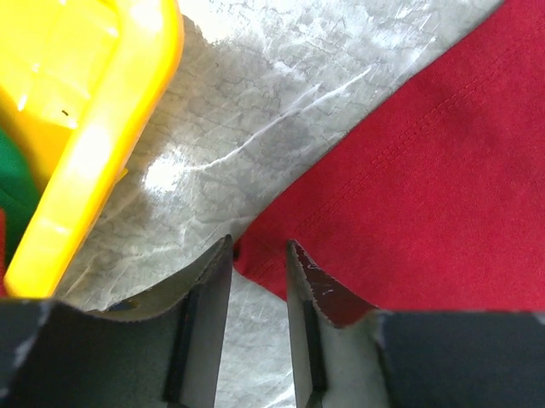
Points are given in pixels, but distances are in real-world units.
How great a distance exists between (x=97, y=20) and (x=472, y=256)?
19.9 centimetres

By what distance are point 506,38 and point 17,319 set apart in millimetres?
179

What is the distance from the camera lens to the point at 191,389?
0.249ft

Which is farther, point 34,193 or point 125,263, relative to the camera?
point 125,263

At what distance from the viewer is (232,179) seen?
146 mm

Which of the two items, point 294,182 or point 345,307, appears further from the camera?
point 294,182

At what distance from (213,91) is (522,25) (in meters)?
0.13

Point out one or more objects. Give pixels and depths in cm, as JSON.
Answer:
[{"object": "tray", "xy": [102, 127], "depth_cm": 7.4}]

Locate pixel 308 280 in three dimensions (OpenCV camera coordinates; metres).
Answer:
(0.011, 0.021, 0.095)

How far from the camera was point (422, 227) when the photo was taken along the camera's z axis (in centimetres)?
16.4

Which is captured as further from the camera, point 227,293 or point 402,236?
point 402,236

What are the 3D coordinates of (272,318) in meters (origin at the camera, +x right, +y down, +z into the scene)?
(0.001, 0.060, 0.177)

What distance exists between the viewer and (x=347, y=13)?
0.417 ft

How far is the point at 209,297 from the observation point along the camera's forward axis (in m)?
0.09

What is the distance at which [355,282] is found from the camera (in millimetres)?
170

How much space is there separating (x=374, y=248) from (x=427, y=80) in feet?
0.26

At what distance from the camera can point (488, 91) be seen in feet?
0.47

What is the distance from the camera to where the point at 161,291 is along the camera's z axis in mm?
86
